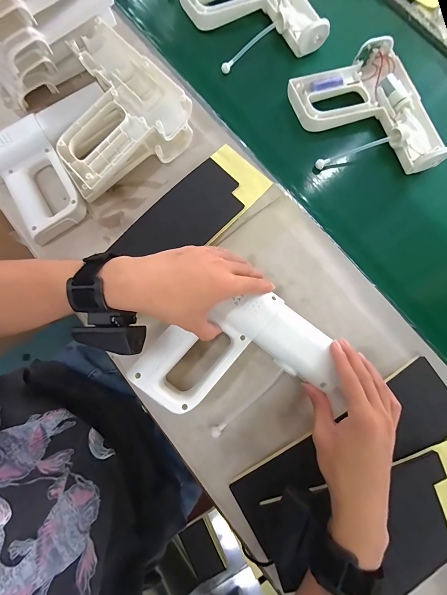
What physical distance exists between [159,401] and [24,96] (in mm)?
483

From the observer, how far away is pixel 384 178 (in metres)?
0.472

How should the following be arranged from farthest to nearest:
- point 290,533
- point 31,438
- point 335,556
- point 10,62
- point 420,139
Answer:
point 420,139
point 10,62
point 31,438
point 290,533
point 335,556

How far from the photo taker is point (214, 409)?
383 millimetres

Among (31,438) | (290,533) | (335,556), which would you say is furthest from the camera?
(31,438)

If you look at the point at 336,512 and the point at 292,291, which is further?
the point at 292,291

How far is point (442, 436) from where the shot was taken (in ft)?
1.209

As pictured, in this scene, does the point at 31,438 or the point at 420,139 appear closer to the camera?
the point at 31,438

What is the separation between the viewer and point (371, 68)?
463 millimetres

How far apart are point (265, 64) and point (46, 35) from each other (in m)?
0.336

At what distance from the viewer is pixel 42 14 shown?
0.374 m

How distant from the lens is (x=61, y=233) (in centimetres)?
41.6

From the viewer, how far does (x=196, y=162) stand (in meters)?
0.427

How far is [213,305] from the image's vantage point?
297 mm

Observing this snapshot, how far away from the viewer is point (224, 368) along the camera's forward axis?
0.339 meters

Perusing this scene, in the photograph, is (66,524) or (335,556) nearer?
(335,556)

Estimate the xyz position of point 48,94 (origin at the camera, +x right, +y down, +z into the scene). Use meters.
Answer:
(-0.268, -0.313, 0.443)

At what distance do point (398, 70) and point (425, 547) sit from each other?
0.671 m

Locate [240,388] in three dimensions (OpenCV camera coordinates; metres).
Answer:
(0.023, 0.120, 0.387)

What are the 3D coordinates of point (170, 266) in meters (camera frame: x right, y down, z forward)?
(-0.049, -0.029, 0.269)

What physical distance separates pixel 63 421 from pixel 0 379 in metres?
0.093

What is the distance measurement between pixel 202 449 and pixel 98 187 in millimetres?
372

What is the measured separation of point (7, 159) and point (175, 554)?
1.253 meters
